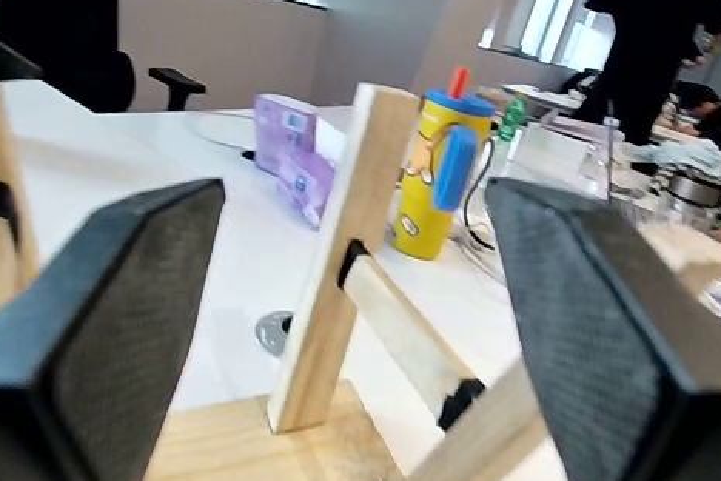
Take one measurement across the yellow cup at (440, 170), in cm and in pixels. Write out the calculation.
Real size: about 20.5 cm
Opposite edges: (415, 257), (462, 97)
Size in the image = sqrt((462 - 415)^2 + (257 - 97)^2) = 167 px
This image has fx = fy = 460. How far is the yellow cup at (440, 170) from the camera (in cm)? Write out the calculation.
Distance = focal length * real size / size in the image = 460 * 20.5 / 167 = 56.5 cm
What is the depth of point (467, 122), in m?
0.527
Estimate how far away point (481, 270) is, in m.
0.603
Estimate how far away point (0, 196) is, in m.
0.192
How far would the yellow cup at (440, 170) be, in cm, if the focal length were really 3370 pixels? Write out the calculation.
Distance = focal length * real size / size in the image = 3370 * 20.5 / 167 = 413.7 cm
